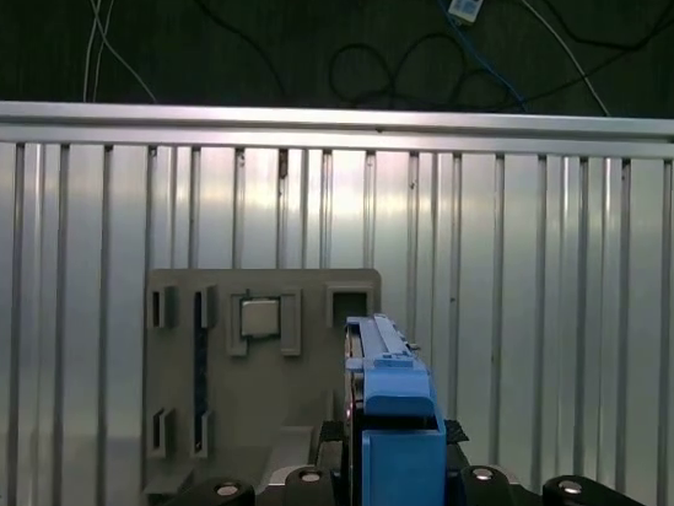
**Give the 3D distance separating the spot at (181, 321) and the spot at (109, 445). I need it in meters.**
They're about 0.133 meters apart.

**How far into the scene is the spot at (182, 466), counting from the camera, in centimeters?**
The camera is 43.7 centimeters from the spot at (182, 466).

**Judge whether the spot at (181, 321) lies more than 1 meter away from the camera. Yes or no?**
No.

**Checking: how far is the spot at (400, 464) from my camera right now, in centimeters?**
I'd estimate 11.8 centimeters.

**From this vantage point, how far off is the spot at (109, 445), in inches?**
17.6 inches from the camera.

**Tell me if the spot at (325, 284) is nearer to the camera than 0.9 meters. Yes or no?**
Yes.

